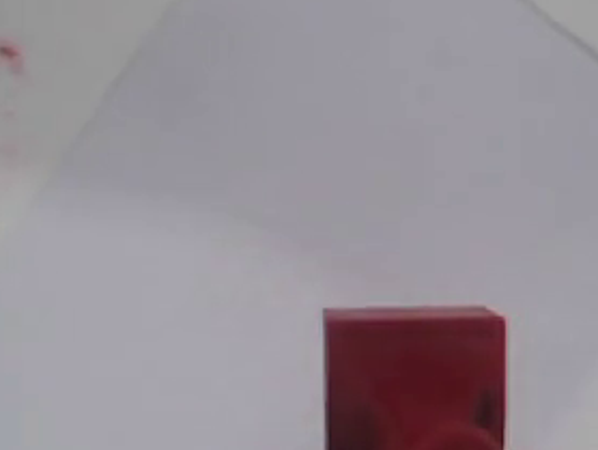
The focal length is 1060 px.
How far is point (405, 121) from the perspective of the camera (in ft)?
0.643

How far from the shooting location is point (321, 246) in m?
0.196

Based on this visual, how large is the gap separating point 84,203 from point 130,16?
34 millimetres

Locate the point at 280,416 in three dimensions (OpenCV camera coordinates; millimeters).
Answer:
(-3, 36, 197)

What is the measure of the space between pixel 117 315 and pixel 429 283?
57 mm

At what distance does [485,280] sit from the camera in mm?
199

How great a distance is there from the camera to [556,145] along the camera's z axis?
198 mm

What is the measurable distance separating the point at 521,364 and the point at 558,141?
0.143 feet

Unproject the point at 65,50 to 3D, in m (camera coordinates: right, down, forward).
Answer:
(-0.040, -0.030, 0.190)

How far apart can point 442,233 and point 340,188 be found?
21 mm

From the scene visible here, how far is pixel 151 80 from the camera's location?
7.55 inches

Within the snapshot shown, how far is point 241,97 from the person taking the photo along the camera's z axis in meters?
0.193

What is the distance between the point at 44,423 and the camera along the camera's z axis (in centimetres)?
19.4

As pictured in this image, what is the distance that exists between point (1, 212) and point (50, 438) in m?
0.041

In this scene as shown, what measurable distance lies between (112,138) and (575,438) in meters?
0.104

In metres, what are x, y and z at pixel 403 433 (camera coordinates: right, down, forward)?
(0.011, 0.022, 0.108)

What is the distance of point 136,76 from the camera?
19.2 centimetres

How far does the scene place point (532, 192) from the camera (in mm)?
198
